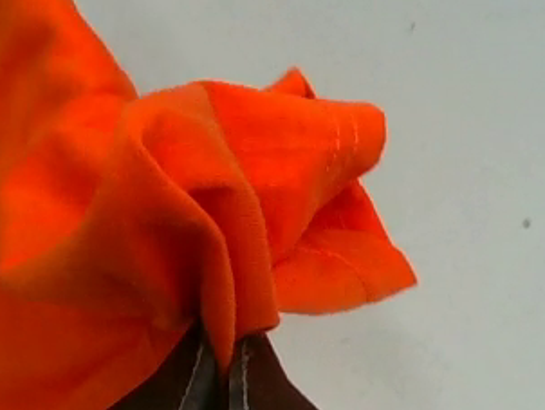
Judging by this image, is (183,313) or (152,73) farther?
(152,73)

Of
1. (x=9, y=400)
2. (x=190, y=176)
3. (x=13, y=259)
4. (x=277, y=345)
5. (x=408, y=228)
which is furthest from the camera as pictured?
(x=408, y=228)

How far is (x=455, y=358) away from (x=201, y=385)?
435 mm

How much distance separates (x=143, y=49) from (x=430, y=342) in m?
0.337

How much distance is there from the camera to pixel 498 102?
61.8 cm

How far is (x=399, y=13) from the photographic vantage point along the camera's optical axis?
0.654 metres

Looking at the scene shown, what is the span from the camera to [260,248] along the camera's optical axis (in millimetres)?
128

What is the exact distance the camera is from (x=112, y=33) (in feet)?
2.013

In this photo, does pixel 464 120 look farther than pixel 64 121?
Yes

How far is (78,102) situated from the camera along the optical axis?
0.197m

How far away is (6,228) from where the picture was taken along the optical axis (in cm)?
17.1

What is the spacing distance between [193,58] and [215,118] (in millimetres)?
490

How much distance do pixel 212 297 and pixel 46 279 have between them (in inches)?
1.69

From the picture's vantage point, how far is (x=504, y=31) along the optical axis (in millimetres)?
657

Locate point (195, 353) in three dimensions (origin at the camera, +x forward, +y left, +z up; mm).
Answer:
(118, 13, -25)

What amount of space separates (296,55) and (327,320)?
0.240 m

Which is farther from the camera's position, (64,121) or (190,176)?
(64,121)

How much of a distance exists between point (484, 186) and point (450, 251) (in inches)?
2.69

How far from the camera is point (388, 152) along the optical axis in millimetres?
582

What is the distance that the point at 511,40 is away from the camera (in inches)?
25.66

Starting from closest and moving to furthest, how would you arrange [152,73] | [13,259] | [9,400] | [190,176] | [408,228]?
[190,176]
[13,259]
[9,400]
[408,228]
[152,73]

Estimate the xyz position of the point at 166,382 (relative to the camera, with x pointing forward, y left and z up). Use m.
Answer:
(0.104, 0.016, -0.026)

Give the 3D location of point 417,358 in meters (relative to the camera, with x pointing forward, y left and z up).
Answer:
(0.503, -0.104, -0.110)
